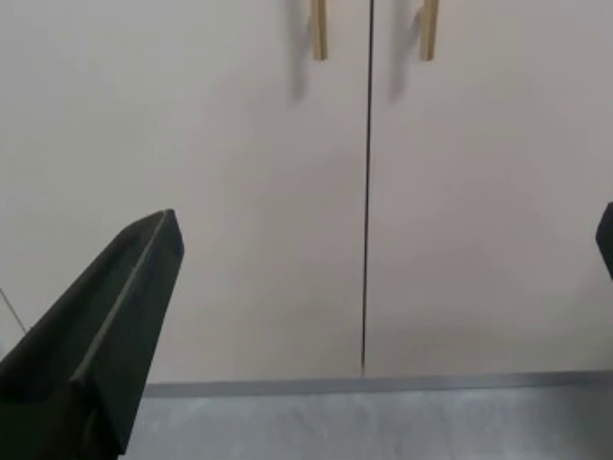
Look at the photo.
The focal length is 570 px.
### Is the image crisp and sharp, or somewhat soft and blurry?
Somewhat soft and blurry

### Compute the depth difference, the grey floor @ <370, 452> minus the spot at pixel <377, 51>. Use centimeters. Roughly is fine.
Something like 36 centimeters.

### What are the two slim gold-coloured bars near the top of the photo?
Door handles

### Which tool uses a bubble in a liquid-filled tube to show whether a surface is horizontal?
A spirit level

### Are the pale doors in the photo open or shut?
The pale doors are shut.

### The spot at pixel <217, 292> further away than the shut off-white cabinet doors @ <580, 158>? Reply YES or NO.
YES

